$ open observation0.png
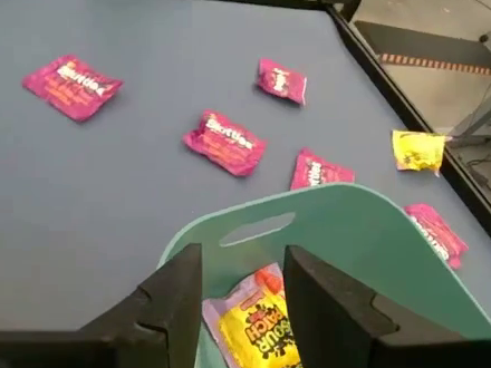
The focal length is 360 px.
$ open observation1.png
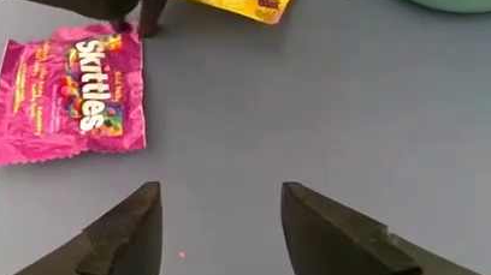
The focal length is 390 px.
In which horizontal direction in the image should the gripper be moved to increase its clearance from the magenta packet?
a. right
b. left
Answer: a
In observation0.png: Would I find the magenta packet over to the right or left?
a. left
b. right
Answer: b
